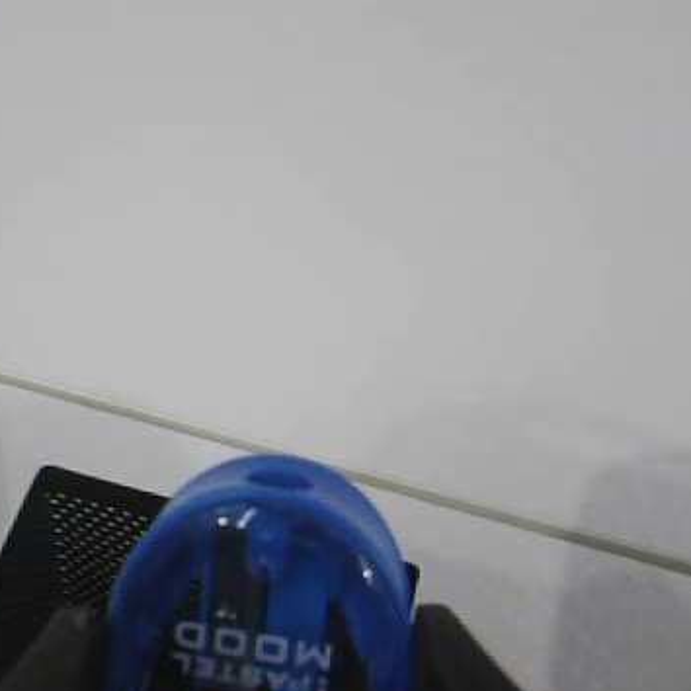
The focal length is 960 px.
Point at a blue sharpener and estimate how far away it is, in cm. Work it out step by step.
Location: (256, 625)
Edge pixels: (107, 620), (412, 636)
Size in pixels = √((412 - 107)² + (636 - 620)²) = 305 px
Physical size ≈ 3.5 cm
Depth = focal length · physical size / size in pixels = 960 · 3.5 / 305 = 11.0 cm
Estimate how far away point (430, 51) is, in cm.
45.1
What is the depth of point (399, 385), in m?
0.33
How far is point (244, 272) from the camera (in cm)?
36.0
